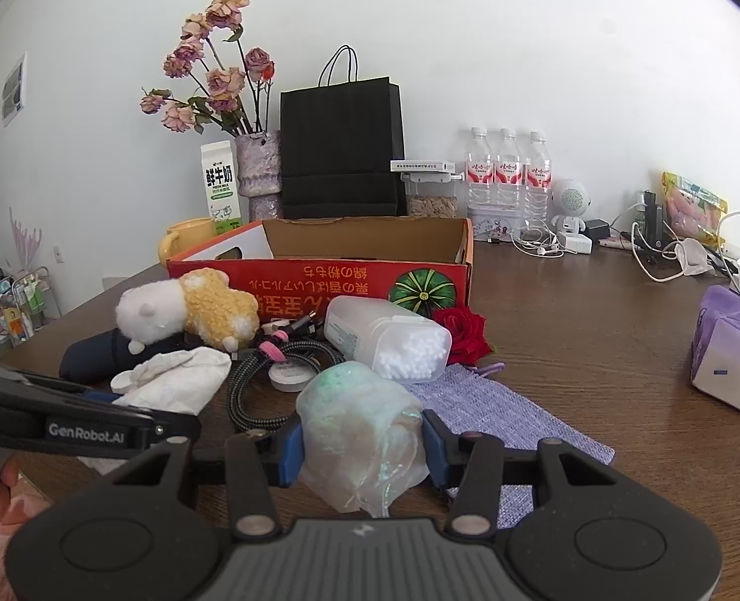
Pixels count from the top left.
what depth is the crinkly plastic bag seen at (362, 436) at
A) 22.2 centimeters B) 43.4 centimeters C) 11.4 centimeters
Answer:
C
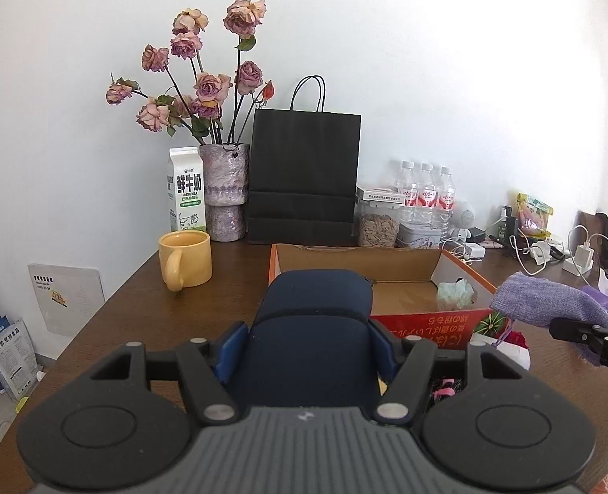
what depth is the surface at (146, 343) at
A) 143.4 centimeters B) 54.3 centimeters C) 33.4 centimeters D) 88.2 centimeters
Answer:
C
